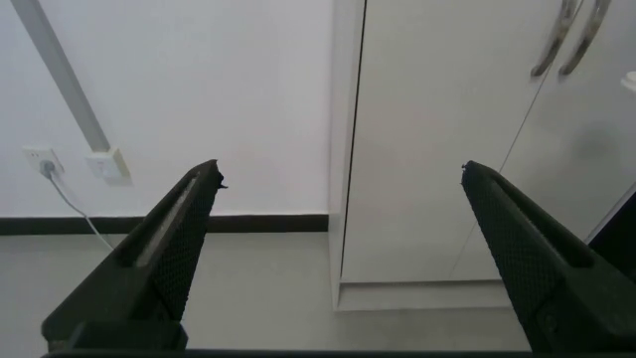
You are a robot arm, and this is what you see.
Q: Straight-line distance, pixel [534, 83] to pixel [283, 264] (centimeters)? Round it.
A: 62 centimetres
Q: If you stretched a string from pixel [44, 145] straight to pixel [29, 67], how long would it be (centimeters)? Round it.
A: 17 centimetres
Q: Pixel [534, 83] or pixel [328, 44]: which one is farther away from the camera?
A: Pixel [328, 44]
